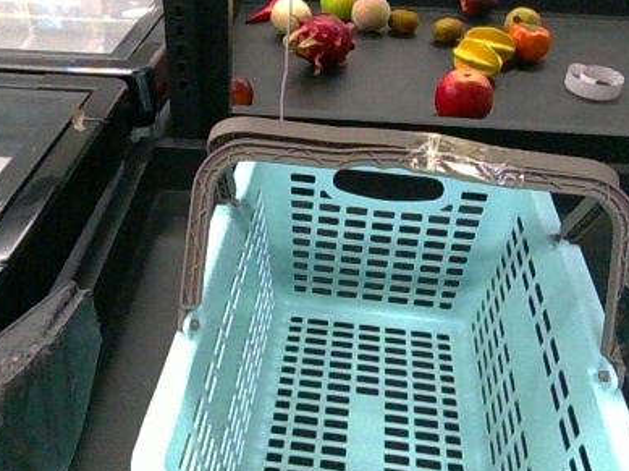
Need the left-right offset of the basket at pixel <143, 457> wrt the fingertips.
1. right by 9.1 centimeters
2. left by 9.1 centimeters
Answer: 2
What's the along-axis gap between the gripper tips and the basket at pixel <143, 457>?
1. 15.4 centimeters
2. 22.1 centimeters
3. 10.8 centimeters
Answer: 1
